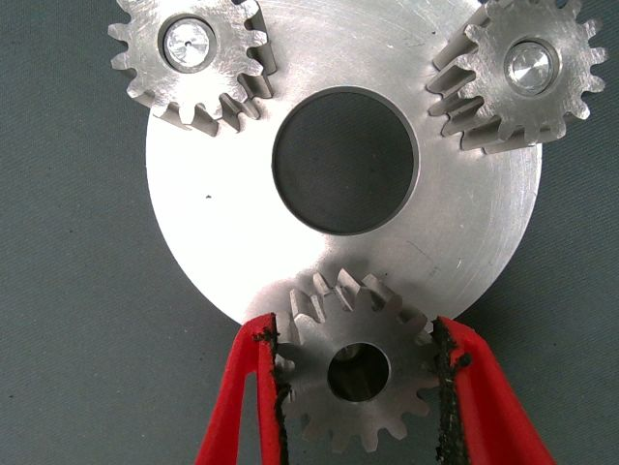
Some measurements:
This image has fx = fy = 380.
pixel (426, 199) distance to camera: 129 mm
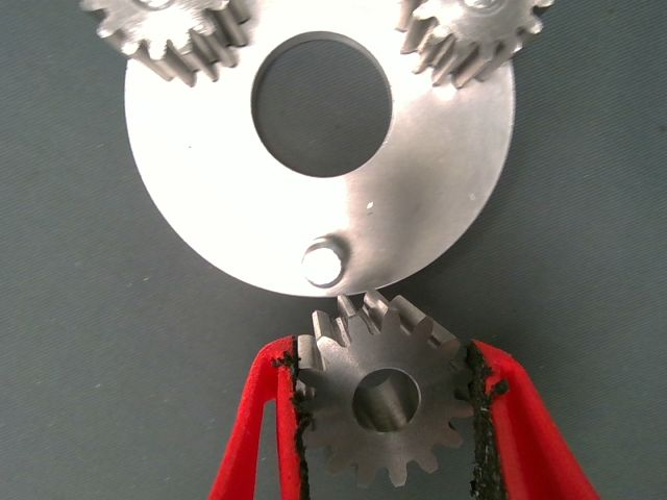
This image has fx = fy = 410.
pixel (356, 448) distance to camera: 86 mm
